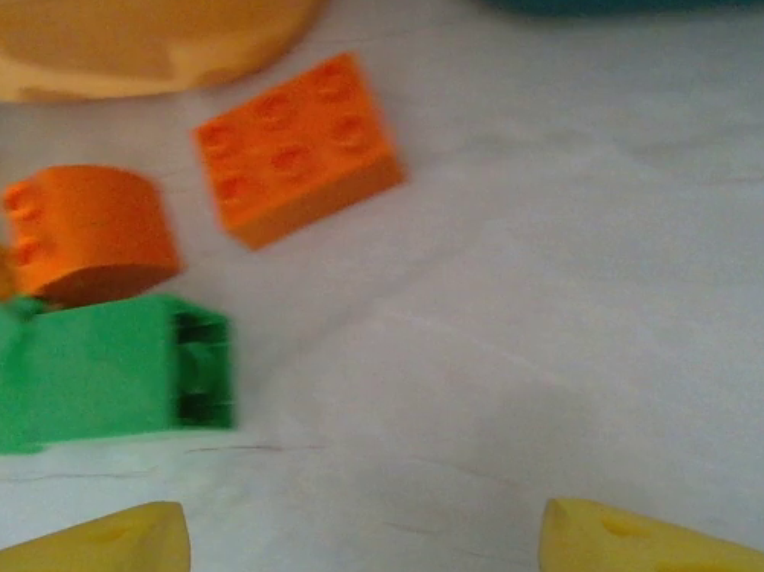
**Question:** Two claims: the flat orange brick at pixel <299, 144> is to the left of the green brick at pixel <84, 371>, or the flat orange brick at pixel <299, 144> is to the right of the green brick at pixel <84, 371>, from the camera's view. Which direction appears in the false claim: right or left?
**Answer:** Left.

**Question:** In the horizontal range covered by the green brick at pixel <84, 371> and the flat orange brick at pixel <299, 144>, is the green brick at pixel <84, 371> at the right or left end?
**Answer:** Left.

